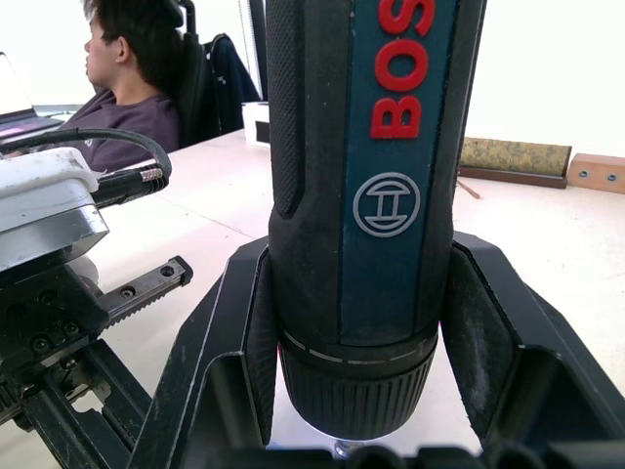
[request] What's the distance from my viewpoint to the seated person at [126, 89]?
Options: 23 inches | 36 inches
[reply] 36 inches
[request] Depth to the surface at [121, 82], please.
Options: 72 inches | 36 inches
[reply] 36 inches
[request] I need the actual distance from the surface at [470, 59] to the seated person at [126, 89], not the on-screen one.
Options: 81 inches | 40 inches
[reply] 40 inches
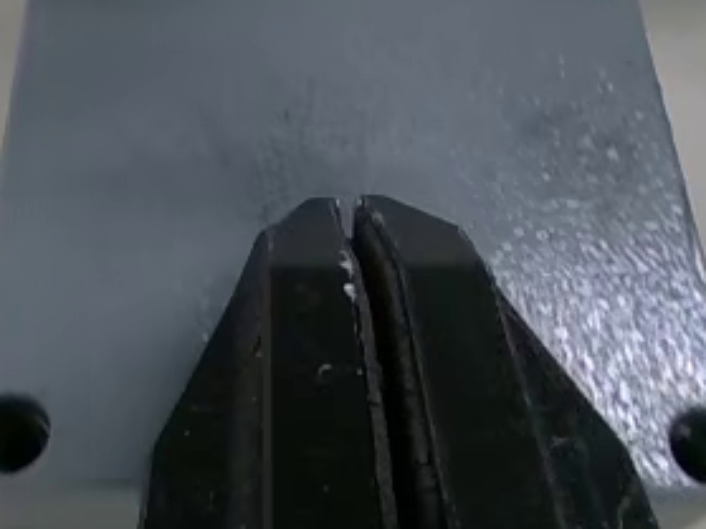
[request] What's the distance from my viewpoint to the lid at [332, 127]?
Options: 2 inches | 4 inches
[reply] 4 inches
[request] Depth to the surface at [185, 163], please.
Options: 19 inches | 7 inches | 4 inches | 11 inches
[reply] 4 inches
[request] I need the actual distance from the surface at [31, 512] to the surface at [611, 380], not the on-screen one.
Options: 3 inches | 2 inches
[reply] 2 inches
